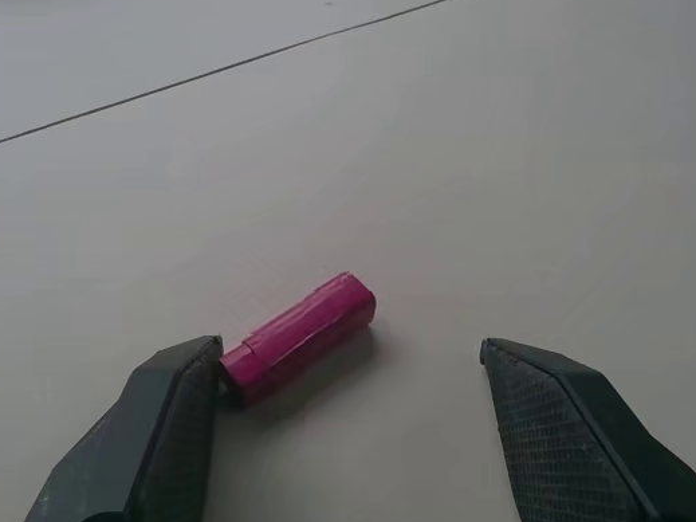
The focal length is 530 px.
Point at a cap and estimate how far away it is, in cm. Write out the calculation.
Location: (302, 337)
Edge pixels: (229, 385), (367, 288)
Apparent size = sqrt((367 - 229)^2 + (385 - 288)^2) = 169 px
Actual size ≈ 3.2 cm
Depth = focal length * actual size / apparent size = 530 * 3.2 / 169 = 10.0 cm
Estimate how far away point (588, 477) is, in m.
0.07
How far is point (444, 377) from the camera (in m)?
0.10
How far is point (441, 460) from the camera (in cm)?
9.5
